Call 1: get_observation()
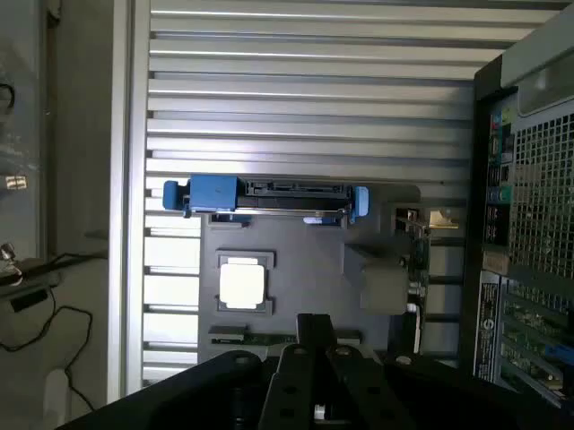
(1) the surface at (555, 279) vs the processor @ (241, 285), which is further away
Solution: The more distant is the processor @ (241, 285).
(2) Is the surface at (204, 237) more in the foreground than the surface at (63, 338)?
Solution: Yes
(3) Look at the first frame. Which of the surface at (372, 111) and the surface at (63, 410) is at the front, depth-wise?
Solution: Going with the surface at (372, 111).
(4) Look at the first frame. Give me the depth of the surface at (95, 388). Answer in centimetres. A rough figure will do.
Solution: I'd say 127 cm.
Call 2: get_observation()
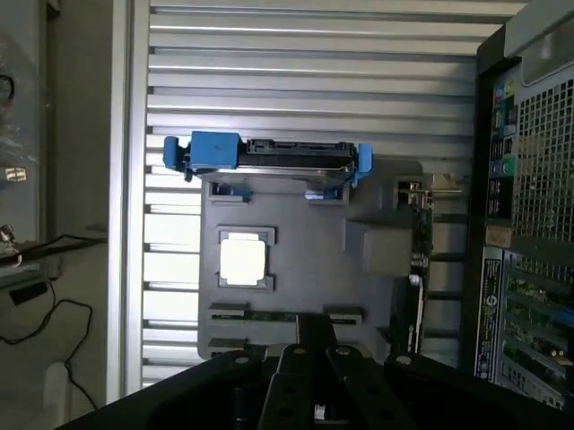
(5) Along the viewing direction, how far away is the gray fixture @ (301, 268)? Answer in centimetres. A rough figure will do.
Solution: Close to 35 cm.
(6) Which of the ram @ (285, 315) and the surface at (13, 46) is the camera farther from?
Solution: the surface at (13, 46)
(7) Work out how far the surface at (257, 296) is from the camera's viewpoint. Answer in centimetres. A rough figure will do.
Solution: Its depth is about 35 cm.
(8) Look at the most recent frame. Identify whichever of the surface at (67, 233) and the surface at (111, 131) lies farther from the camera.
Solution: I'd go with the surface at (67, 233).
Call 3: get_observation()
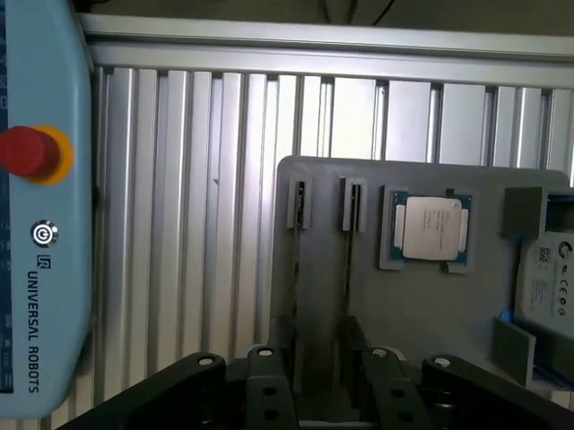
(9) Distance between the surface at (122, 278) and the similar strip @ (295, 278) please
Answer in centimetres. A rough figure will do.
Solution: I'd say 13 cm.
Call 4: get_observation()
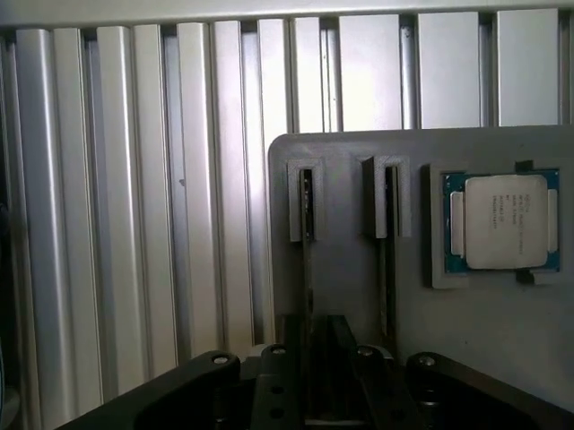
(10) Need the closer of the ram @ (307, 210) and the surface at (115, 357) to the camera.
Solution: Going with the ram @ (307, 210).
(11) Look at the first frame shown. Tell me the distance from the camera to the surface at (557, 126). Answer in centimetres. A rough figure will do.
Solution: About 24 cm.
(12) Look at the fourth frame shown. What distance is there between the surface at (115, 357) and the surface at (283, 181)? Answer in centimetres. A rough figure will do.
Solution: Just about 13 cm.
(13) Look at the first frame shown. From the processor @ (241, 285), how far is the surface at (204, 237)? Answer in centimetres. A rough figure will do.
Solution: Best guess: 6 cm.
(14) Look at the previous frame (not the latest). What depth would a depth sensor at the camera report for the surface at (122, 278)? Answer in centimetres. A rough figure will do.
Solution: Looks like 26 cm.
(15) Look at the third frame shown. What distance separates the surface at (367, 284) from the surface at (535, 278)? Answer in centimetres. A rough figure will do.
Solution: It comes to 11 cm.
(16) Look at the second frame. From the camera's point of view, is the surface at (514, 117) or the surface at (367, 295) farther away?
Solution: The surface at (367, 295) lies farther out.
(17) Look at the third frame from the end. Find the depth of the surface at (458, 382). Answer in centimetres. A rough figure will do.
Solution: The depth is 9 cm.
